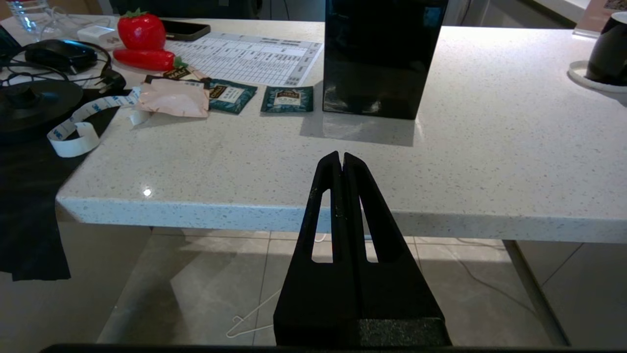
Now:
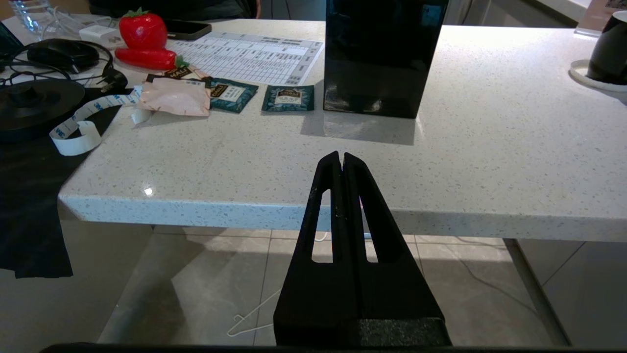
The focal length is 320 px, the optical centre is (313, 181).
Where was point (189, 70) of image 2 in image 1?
[187, 71]
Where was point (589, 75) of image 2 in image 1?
[587, 76]
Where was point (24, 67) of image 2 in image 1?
[21, 68]
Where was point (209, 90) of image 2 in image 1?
[208, 91]
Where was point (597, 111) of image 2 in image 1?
[596, 111]
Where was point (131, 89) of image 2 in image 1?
[129, 90]
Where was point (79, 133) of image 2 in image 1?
[77, 135]
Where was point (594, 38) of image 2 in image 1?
[593, 39]
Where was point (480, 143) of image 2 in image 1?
[479, 144]
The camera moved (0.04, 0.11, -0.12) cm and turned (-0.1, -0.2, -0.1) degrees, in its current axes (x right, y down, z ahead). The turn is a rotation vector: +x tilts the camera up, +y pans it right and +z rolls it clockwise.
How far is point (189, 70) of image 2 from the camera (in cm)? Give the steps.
Same point in image 1: (187, 71)
Lens distortion: small
With the camera's turn undone = (187, 71) rotated by (0.1, 0.2, 0.1) degrees = (188, 70)
Shift in x = 188 − 189 = -1 px, too small to triangulate
Estimated depth ≈ 52.3 cm
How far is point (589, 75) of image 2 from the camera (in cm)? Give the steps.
Same point in image 1: (587, 76)
Lens distortion: small
With the camera's turn undone = (587, 76) rotated by (0.1, 0.2, 0.1) degrees = (589, 76)
Shift in y = 76 − 75 = 1 px, too small to triangulate
Estimated depth ≈ 54.0 cm
